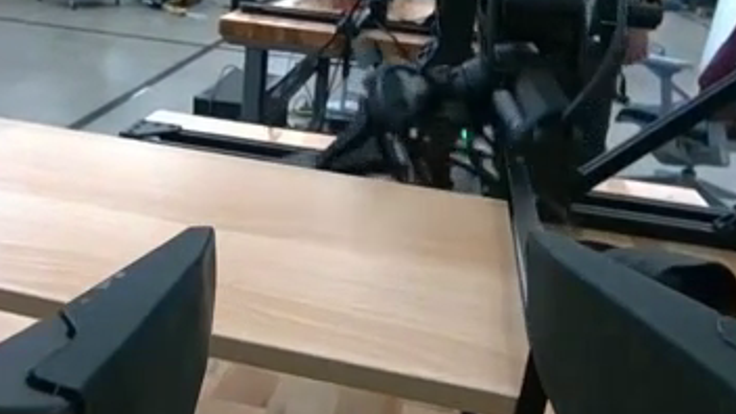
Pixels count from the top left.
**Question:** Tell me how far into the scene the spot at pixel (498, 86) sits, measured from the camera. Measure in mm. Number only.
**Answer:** 529

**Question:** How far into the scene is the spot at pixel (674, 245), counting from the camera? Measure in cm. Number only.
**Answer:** 78.7

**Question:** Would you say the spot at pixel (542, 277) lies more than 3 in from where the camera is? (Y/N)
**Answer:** Y.

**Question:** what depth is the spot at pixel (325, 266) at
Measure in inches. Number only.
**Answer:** 13.7

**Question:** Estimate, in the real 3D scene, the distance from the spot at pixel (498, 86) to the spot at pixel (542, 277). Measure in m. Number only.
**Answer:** 0.446

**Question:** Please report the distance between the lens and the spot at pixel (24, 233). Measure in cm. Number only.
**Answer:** 33.7

